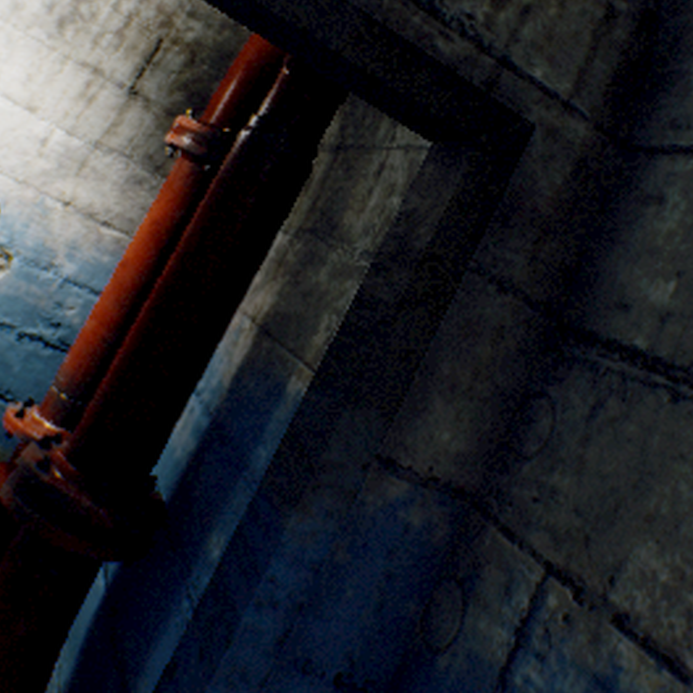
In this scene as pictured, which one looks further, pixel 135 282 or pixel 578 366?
pixel 135 282

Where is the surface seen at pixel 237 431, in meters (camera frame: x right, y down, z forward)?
(-0.32, 0.23, 2.63)

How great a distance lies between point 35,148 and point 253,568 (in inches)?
135

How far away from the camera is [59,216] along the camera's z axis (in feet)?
14.2

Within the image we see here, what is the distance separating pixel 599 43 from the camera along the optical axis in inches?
54.8

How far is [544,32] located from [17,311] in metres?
3.63

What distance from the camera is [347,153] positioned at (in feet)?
9.28

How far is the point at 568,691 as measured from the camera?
3.85 ft

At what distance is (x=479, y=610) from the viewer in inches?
54.4

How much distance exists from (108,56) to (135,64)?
0.44 ft

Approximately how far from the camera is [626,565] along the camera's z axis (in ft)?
3.80

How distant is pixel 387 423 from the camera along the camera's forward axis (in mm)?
1374

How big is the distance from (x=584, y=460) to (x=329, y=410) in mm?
399

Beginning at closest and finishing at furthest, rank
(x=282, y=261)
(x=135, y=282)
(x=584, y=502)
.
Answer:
(x=584, y=502) → (x=282, y=261) → (x=135, y=282)

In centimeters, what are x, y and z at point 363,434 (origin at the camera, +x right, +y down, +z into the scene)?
(3, 12, 136)

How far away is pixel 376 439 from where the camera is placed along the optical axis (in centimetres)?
137

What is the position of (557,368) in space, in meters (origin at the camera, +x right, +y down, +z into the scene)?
(0.36, 0.03, 1.43)

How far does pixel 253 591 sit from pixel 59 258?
11.1 ft

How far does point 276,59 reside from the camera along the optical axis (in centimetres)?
363

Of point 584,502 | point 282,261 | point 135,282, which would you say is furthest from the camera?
point 135,282

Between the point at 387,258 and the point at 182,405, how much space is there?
1.50m

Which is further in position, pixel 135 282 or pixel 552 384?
pixel 135 282
